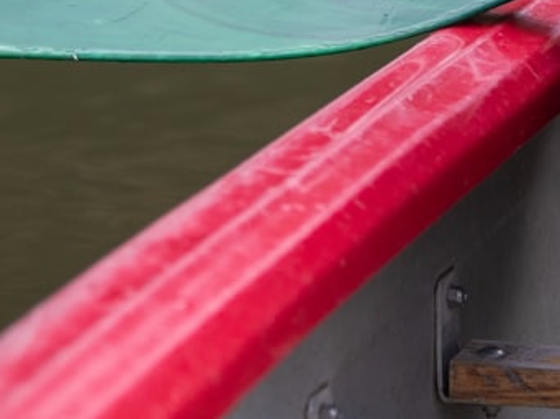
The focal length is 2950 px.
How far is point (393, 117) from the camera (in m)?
1.577
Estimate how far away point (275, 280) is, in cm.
138.5
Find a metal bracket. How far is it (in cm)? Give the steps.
Location: (447, 326)
Endpoints: (442, 401), (452, 267)
Apparent span = √((452 − 442)² + (401 − 267)²) = 134 px
True span ≈ 7.6 cm
Distance = focal length × true span ÷ apparent span = 2950 × 7.6 ÷ 134 = 167.3 cm
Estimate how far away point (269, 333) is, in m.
1.371
